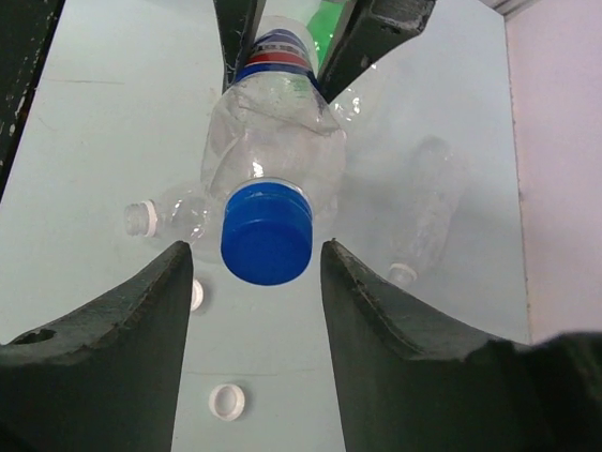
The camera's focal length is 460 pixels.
In a depth image where larger numbers mean farther from the camera, which would have the smaller value, the blue cap at 267,237 or the white cap at 225,397?
(1) the white cap
(2) the blue cap
2
If the picture were mirrored top-to-bottom, would the blue cap at 267,237 then sit nearer the bottom edge than the white cap at 225,397?
(1) yes
(2) no
1
If someone said the blue cap at 267,237 is farther from the camera than the white cap at 225,397, would they be wrong or right?
(1) wrong
(2) right
1
